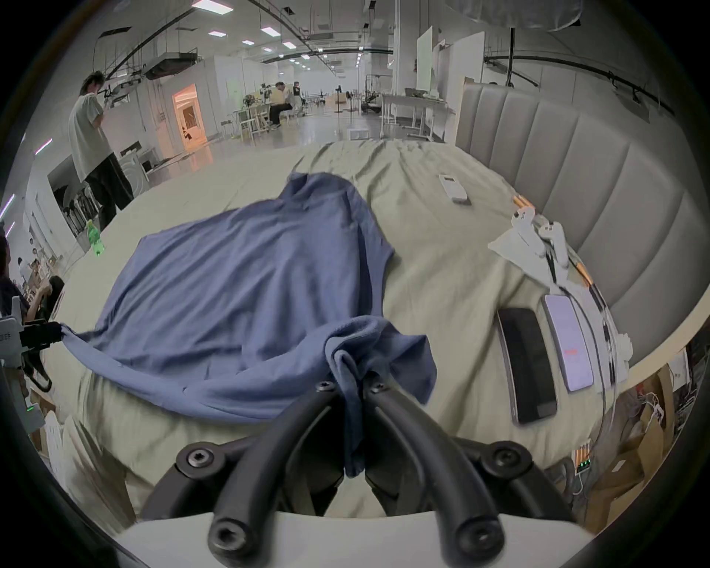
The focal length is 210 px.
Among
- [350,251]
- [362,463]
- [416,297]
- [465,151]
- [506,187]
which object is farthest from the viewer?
[465,151]

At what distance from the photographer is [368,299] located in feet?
0.886

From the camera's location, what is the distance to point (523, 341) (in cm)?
21.2

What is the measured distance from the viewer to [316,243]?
1.082 feet

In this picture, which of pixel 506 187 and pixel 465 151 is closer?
pixel 506 187

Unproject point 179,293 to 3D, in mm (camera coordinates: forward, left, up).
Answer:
(277, 302, -15)

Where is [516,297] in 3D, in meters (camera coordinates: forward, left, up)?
(0.262, -0.249, -0.021)

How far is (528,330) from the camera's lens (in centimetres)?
22.1

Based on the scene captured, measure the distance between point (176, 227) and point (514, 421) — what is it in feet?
2.520

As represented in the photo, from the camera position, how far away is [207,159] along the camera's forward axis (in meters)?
3.102

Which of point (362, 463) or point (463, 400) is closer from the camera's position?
point (362, 463)

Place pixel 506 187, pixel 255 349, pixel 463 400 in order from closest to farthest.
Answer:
1. pixel 463 400
2. pixel 255 349
3. pixel 506 187

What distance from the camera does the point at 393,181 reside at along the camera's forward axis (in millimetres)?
494

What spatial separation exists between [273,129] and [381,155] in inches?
194.76

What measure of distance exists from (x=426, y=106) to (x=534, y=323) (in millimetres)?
3444

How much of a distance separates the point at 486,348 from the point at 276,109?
567.9 centimetres

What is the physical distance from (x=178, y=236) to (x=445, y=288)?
572 millimetres

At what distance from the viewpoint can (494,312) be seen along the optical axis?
9.55 inches

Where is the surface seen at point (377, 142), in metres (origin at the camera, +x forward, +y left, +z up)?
(0.793, -0.100, 0.632)

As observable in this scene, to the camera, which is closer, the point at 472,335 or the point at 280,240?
the point at 472,335

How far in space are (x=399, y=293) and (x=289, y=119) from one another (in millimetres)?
5848

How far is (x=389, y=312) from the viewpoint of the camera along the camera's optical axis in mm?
258

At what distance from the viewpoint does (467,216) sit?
396 millimetres
